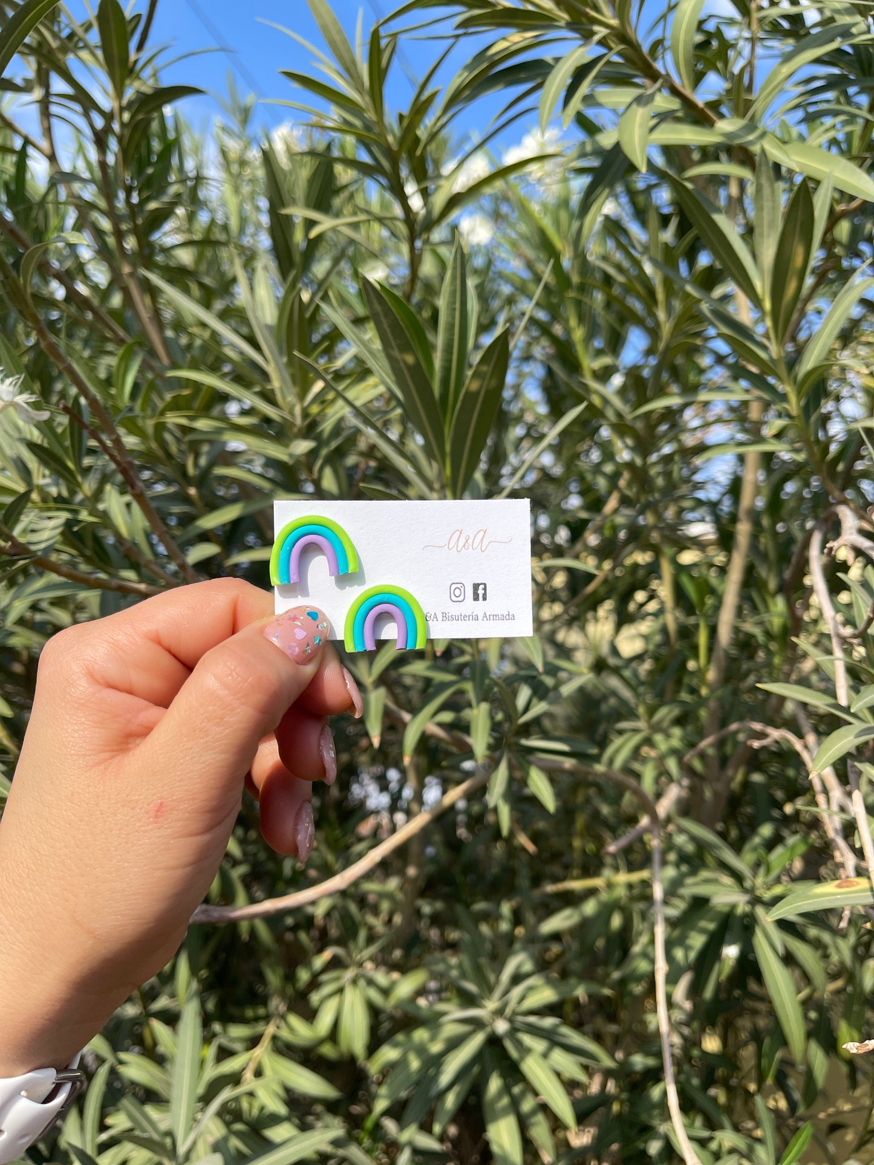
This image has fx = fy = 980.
larger camera distance the green leaf @ (451, 334) or the white business card @ (406, 569):
The green leaf.
length of the white business card @ (406, 569):
8.8 cm.
camera-to-rainbow stud earring @ (311, 537) distance:
32.9 cm.
grip width for the rainbow stud earring @ (311, 537):
2.7 cm.
